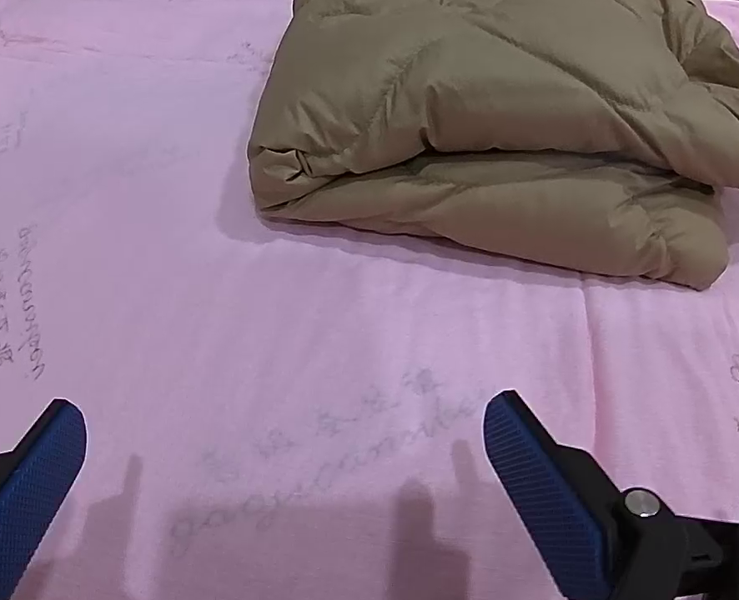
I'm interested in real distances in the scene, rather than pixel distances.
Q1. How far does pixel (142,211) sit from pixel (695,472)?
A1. about 27 cm

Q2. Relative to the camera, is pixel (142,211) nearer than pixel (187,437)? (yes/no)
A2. no

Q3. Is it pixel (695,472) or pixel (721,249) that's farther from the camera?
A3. pixel (721,249)

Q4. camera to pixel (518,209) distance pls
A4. about 19 cm

